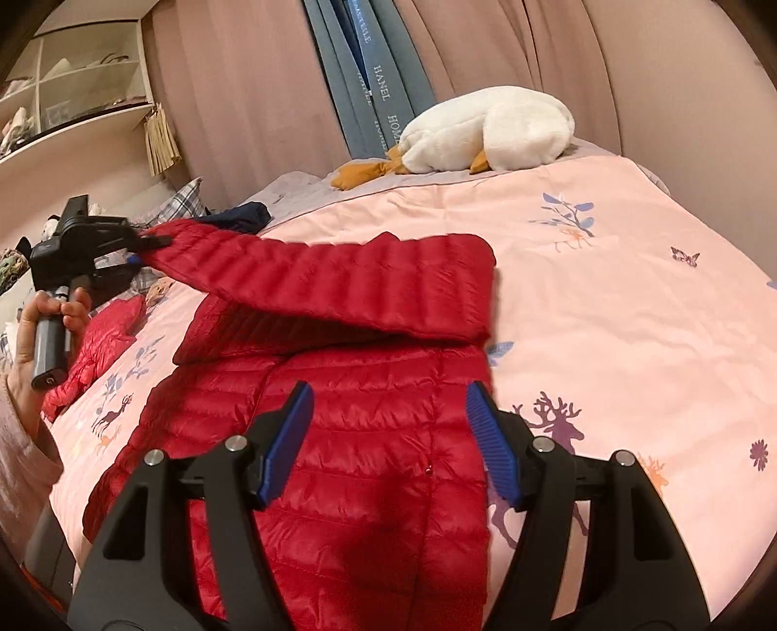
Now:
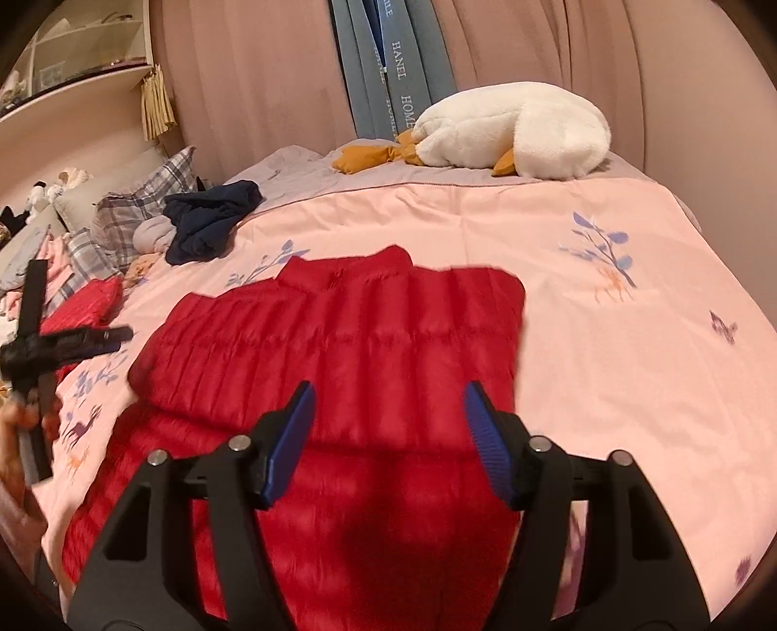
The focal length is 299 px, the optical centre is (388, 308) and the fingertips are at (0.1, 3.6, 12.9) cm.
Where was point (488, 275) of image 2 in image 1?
[458, 239]
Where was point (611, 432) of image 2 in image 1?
[573, 335]
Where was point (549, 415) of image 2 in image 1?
[515, 329]
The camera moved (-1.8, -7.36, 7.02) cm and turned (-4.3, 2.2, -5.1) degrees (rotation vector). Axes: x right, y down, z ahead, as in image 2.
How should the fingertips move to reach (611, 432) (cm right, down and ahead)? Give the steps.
Match in image 1: (573, 335)
Lens distortion: too large to triangulate
Depth by eye ≈ 16.5 cm
Right of the camera ≈ 16.9 cm
Down from the camera ≈ 9.4 cm
From the fingertips = (right, down, depth) − fingertips = (16.9, 9.4, 16.5) − (0.1, 3.6, 12.9) = (16.8, 5.8, 3.6) cm
Would closing now pinch that exact spot? no
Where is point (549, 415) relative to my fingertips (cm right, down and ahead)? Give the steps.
Match in image 1: (515, 329)
Lens distortion: too large to triangulate
Depth by eye ≈ 19.7 cm
Right of the camera ≈ 12.5 cm
Down from the camera ≈ 8.3 cm
From the fingertips = (right, down, depth) − fingertips = (12.5, 8.3, 19.7) − (0.1, 3.6, 12.9) = (12.4, 4.7, 6.8) cm
Would closing now pinch that exact spot? no
